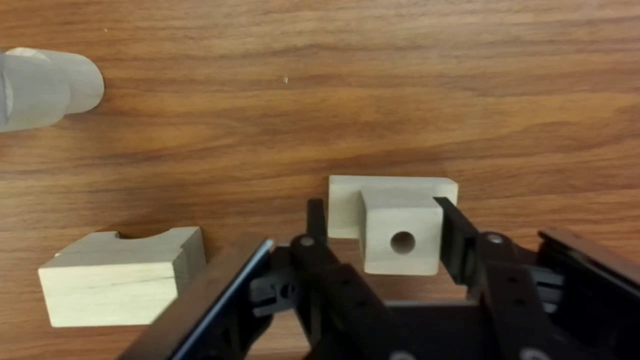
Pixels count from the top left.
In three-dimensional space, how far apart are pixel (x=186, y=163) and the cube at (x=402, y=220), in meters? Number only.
0.112
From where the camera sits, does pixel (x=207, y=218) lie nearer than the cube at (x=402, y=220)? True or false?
false
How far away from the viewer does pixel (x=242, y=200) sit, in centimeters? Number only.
19.1
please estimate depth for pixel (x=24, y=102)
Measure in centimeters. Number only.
13.3
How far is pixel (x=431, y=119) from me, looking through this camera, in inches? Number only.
7.0
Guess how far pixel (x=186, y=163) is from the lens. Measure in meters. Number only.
0.188
